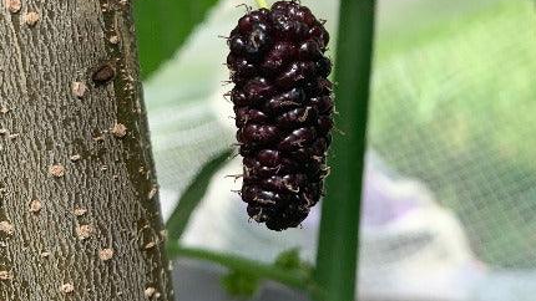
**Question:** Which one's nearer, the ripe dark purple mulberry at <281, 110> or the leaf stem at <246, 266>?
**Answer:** The ripe dark purple mulberry

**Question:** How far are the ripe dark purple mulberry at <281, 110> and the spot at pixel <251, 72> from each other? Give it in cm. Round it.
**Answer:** 1cm

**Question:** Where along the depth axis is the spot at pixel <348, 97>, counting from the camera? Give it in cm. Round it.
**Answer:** 35cm

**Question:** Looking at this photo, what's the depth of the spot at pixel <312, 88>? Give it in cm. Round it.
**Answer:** 25cm

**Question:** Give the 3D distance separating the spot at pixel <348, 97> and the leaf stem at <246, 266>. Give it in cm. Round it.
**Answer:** 4cm

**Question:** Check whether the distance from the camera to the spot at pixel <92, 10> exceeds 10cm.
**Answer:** Yes

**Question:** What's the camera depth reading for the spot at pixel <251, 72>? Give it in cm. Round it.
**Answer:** 25cm

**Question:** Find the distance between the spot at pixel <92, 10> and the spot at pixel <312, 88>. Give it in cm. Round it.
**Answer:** 3cm

